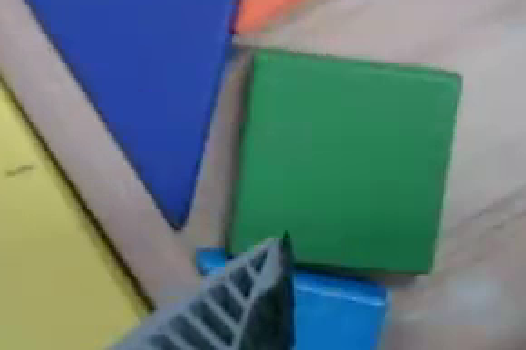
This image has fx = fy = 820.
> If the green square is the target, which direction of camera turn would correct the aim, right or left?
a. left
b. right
b
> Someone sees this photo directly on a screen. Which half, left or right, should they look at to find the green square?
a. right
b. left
a
